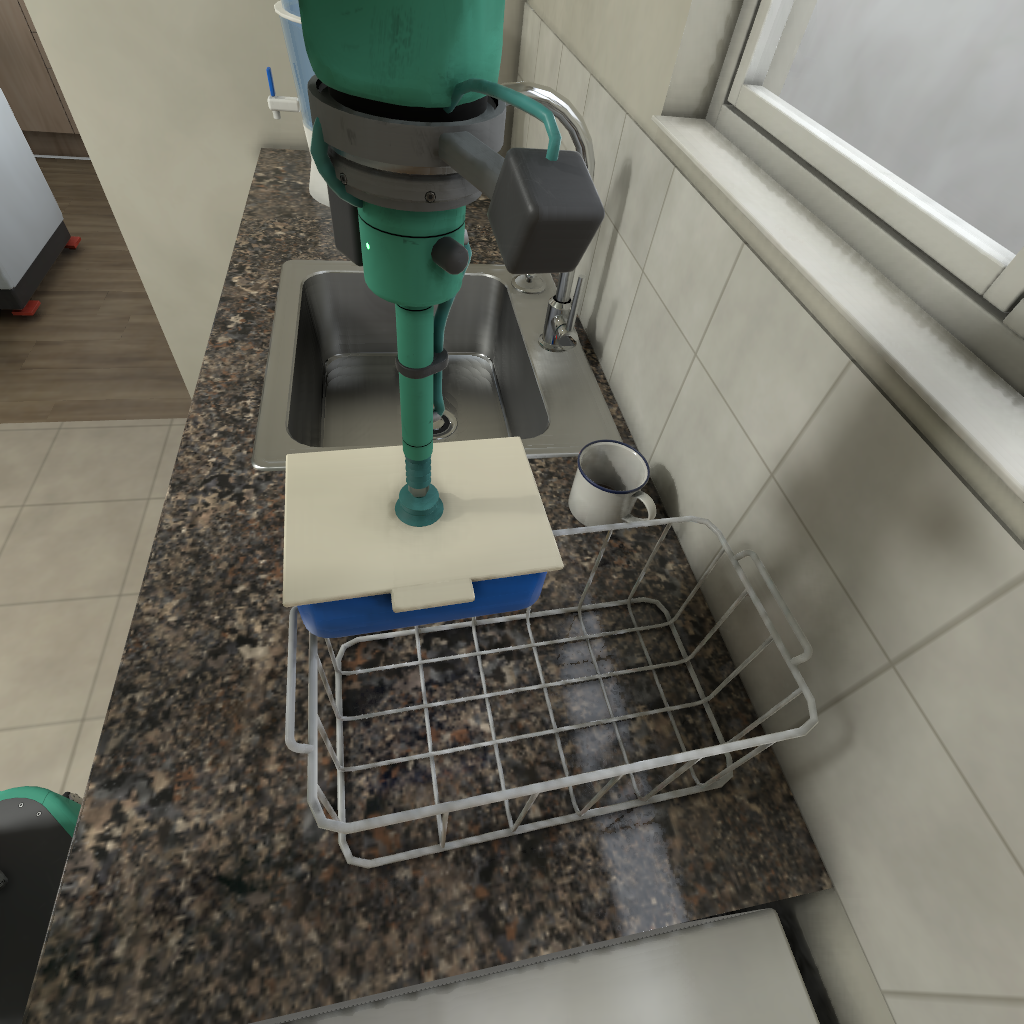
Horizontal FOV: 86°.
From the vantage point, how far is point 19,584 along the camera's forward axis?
1525mm

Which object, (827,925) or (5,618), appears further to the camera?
(5,618)

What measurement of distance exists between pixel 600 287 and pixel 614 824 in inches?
30.27

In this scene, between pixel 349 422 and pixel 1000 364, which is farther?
pixel 349 422

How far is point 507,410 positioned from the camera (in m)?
1.07

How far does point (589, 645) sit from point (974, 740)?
1.059 ft

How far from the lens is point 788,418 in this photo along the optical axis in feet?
1.62

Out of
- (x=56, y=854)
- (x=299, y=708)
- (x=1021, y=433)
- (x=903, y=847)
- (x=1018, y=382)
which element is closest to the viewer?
(x=1021, y=433)

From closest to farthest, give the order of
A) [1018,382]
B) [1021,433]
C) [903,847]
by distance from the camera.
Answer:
[1021,433]
[1018,382]
[903,847]

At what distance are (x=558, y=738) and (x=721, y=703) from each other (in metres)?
0.18

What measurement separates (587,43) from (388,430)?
71.6cm

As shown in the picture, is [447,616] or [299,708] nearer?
[447,616]

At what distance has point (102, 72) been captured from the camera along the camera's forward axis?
119.3 centimetres

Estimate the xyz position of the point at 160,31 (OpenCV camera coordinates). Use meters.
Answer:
(-0.738, -1.009, 1.160)

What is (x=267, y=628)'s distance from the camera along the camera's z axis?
568 millimetres

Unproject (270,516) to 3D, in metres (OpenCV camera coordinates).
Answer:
(-0.287, 0.005, 0.657)

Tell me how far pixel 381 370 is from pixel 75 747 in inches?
44.75

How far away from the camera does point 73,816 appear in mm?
991

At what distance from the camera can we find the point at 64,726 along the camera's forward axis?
1313 mm

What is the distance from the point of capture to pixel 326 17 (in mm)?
165

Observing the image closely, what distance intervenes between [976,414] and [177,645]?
68.1cm

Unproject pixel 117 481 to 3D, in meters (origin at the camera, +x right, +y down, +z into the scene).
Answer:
(-1.273, -0.098, 1.783)

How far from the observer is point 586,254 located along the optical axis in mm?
957
